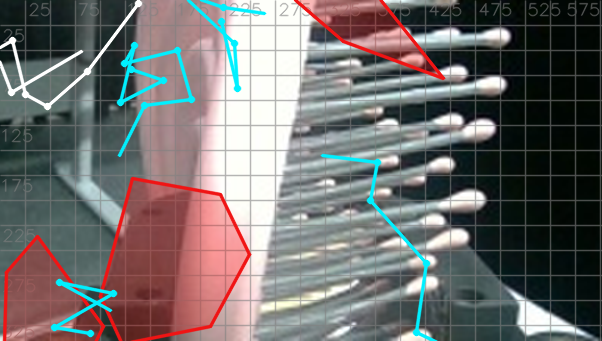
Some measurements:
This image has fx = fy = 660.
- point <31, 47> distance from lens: 184.5 cm
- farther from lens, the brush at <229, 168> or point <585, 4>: point <585, 4>
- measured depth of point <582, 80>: 111.4 cm
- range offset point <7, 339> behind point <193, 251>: 123.6 cm
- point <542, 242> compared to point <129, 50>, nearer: point <542, 242>
